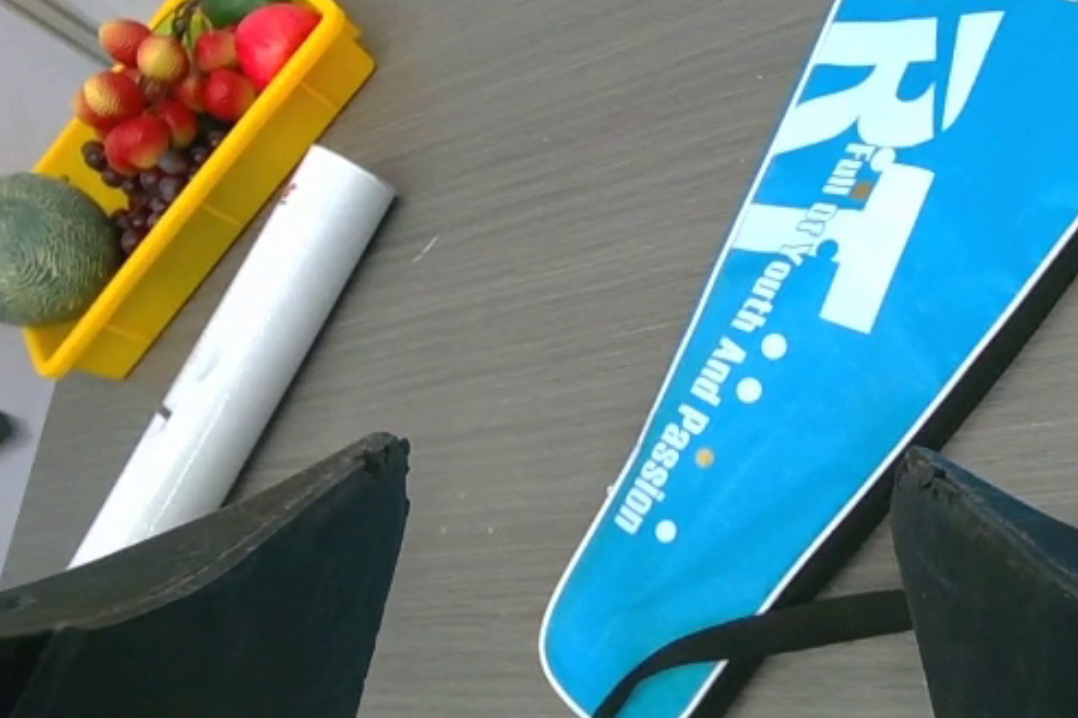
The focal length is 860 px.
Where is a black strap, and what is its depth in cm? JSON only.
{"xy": [878, 614], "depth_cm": 36.6}
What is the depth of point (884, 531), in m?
0.39
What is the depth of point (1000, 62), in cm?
40.7
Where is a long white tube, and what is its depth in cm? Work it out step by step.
Position in the image: (193, 450)
Endpoints: (192, 353), (277, 402)
Span in pixels = sqrt((277 - 192)**2 + (402 - 353)**2) = 98 px
True span ~ 6.2 cm
Depth = focal length * true span / span in pixels = 860 * 6.2 / 98 = 54.4 cm
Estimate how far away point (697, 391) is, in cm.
41.9
